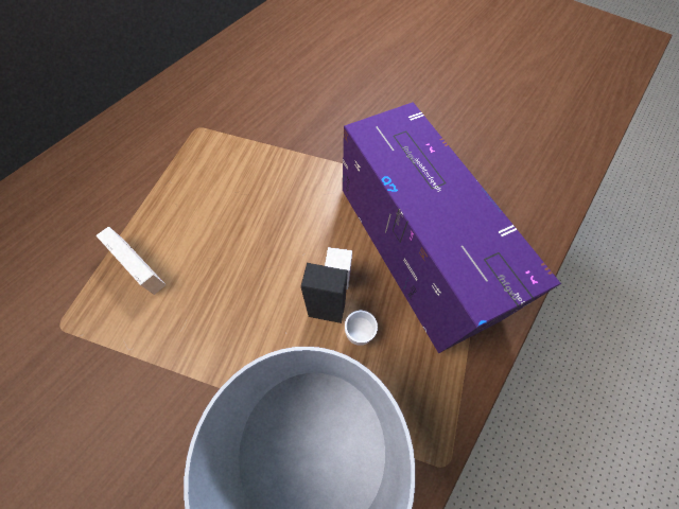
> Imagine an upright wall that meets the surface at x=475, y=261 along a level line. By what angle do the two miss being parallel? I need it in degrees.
90
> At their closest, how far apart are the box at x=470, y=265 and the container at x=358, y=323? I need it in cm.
4
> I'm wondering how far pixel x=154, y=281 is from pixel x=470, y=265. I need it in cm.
31
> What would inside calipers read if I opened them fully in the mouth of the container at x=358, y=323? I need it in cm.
3
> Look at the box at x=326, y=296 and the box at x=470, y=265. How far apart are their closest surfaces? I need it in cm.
6
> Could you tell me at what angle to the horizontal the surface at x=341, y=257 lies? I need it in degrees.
0
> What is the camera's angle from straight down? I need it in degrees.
26
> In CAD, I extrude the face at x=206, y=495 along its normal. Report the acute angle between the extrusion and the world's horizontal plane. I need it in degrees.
0
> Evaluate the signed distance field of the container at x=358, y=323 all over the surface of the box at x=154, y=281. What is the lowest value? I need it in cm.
20
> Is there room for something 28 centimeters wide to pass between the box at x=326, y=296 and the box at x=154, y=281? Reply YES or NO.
NO.
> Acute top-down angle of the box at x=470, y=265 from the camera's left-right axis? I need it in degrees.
64
